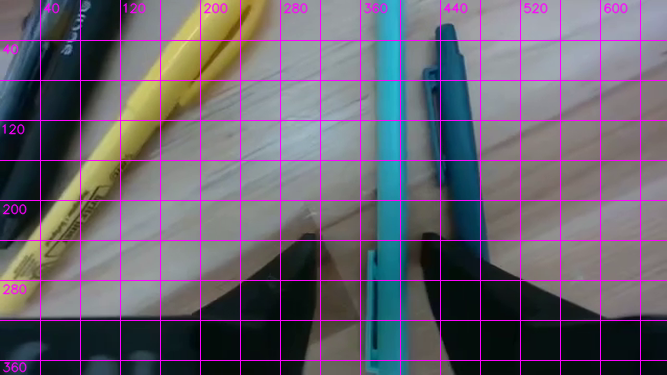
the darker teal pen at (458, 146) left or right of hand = Right.
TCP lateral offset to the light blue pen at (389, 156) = Right by 0.4 cm.
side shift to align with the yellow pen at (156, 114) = Left by 6.1 cm.
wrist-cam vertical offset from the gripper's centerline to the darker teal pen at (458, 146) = Up by 3.5 cm.
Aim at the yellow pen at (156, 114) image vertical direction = Up.
